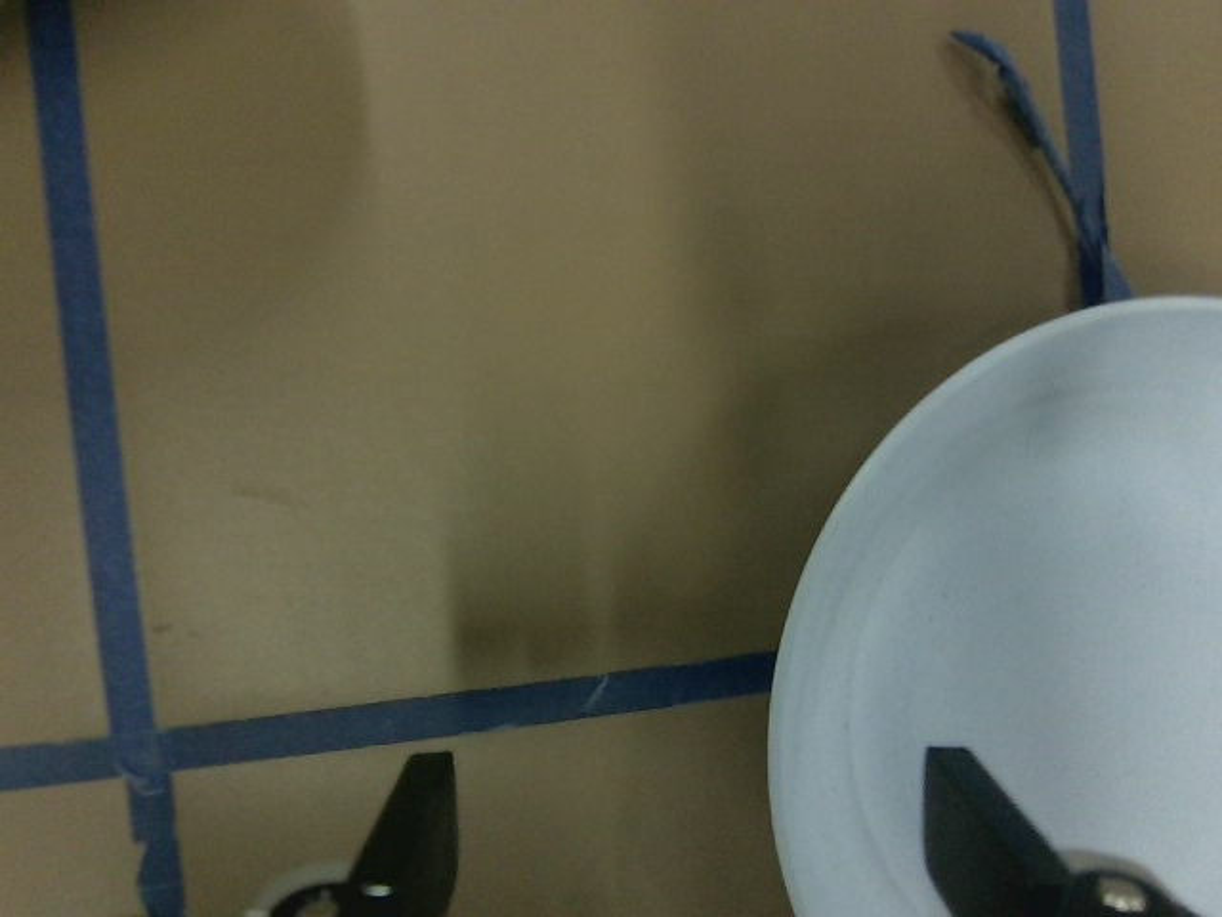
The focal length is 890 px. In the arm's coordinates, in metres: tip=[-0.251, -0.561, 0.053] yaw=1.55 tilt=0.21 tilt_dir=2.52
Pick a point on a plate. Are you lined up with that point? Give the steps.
Plate: at (1007, 597)
Where the gripper would land: (645, 715)
Gap right in the image ≈ 0.091 m
Gap up in the image ≈ 0.026 m
Image right, in the arm's axes = (cos(yaw), sin(yaw)) = (cos(1.55), sin(1.55)) = (0.021, 1.000)
Image up, in the arm's axes = (-sin(yaw), cos(yaw)) = (-1.000, 0.021)
Move = gap right * image right + gap up * image up = 0.091 * (0.021, 1.000) + 0.026 * (-1.000, 0.021) = (-0.024, 0.092) m
Goal = tip + move = (-0.251, -0.561) + (-0.024, 0.092) = (-0.275, -0.469) m
Distance to move = sqrt((-0.024)^2 + 0.092^2) = 0.095 m
Lined up (within 0.02 m)? 0.095 >= 0.02, so no
